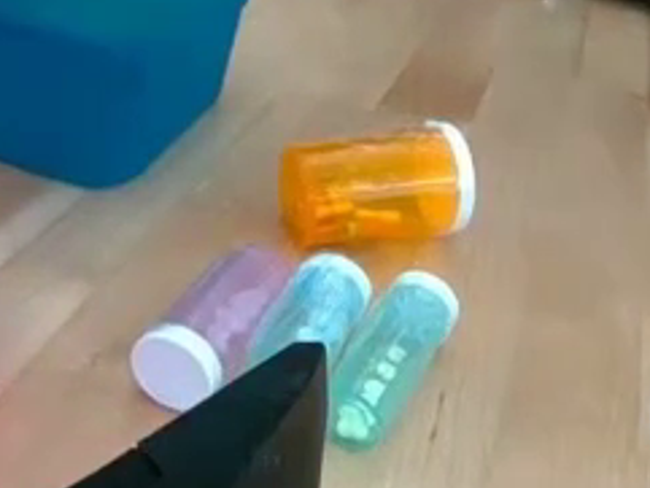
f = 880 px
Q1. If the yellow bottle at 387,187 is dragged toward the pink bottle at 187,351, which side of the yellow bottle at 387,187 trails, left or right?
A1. right

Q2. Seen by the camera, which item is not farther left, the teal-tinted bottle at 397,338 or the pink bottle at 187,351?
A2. the teal-tinted bottle

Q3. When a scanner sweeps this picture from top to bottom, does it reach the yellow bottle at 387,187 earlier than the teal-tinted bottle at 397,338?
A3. yes

